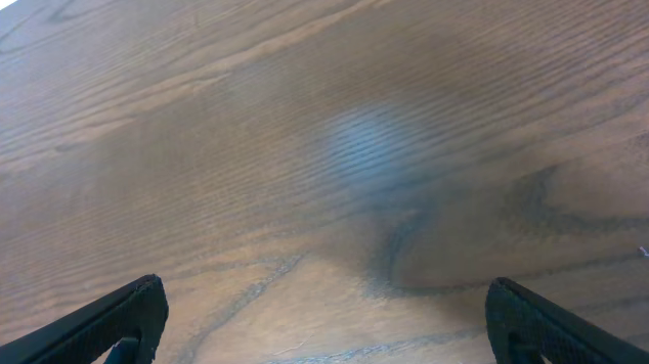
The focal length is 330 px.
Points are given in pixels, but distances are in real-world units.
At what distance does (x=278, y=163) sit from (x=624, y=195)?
20.8 cm

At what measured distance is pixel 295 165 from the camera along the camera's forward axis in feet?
0.801

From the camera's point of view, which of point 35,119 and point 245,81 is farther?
point 35,119

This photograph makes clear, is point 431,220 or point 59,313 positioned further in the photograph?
point 59,313

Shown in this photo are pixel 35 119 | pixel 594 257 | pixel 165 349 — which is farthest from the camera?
pixel 35 119

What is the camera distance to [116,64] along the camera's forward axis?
36.2cm

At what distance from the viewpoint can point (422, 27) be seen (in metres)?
0.257

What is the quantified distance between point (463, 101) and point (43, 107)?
442 millimetres

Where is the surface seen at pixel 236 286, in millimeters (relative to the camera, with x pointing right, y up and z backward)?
(-59, -71, -223)

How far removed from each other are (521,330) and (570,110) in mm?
178

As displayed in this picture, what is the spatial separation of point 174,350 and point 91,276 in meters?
0.104

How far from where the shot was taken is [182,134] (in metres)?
0.291

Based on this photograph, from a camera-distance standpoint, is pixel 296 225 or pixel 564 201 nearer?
pixel 564 201

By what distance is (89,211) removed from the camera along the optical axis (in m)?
0.290

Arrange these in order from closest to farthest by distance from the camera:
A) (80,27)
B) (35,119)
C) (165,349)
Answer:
(165,349), (35,119), (80,27)

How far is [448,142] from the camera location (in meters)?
0.216

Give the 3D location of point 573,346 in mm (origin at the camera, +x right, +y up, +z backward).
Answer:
(48, -32, -64)

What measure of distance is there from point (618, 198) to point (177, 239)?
28.1 centimetres

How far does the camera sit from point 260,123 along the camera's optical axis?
26.9 centimetres

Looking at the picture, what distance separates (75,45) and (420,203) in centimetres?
45.6

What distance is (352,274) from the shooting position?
203mm

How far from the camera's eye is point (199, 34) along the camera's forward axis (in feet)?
1.108

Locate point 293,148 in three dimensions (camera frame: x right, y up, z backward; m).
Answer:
(-0.024, 0.025, -0.250)
